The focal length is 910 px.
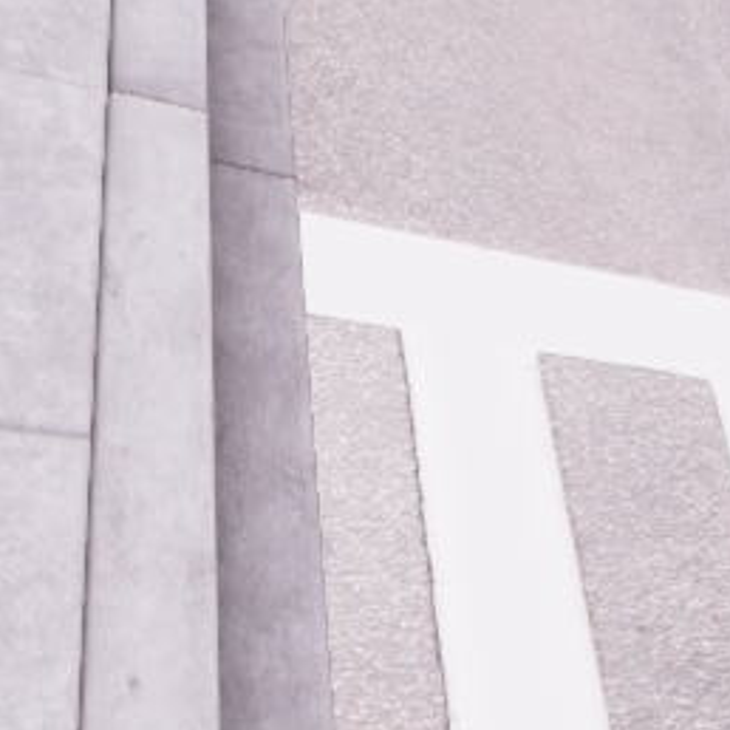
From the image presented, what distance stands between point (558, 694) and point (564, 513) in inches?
25.4

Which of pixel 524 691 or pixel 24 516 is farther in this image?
pixel 524 691

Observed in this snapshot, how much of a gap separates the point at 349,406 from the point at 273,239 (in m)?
0.65

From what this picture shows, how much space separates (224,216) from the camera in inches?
124

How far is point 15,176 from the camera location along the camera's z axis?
8.65 feet

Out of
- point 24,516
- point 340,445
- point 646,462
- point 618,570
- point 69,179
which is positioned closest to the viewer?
point 24,516

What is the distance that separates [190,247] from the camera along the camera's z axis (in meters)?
2.75

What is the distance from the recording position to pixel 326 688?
246cm

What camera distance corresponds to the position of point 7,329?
238 centimetres

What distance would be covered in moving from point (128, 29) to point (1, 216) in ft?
3.01

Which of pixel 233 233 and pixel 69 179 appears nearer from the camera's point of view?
pixel 69 179

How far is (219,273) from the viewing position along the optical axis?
303 cm

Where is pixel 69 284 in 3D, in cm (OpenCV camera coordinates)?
(-85, -22, 253)

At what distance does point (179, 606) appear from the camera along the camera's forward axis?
85.8 inches

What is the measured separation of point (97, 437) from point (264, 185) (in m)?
1.34

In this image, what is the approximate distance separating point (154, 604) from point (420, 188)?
85.9 inches

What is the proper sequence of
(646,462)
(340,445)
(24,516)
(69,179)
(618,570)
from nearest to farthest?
1. (24,516)
2. (69,179)
3. (340,445)
4. (618,570)
5. (646,462)

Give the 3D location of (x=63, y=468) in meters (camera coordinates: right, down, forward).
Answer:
(-0.79, 0.27, 2.25)

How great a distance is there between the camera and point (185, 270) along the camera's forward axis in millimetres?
2701

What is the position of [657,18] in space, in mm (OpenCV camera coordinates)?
(1510, -1804, 5195)

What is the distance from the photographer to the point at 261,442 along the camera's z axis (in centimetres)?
277

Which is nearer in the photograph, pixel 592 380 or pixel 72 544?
pixel 72 544

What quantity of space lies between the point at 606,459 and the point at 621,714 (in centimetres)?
93
